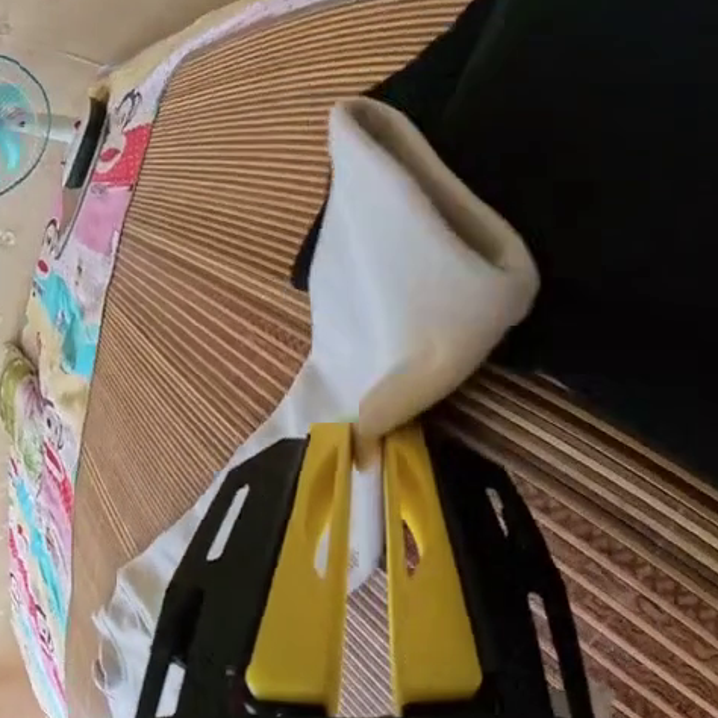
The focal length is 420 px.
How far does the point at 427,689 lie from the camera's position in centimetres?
5.2

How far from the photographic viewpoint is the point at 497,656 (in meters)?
0.06

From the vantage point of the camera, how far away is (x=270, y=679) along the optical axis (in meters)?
0.05

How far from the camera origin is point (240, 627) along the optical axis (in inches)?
2.36

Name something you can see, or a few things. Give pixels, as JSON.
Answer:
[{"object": "mat", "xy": [238, 196]}, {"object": "sleeve cuff", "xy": [420, 287]}]

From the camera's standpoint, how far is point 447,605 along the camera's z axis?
6.5 cm
